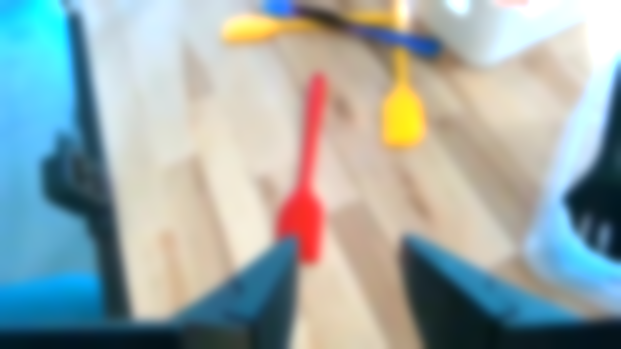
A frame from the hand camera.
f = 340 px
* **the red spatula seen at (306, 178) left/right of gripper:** left
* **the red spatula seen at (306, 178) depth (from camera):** 32.3 centimetres
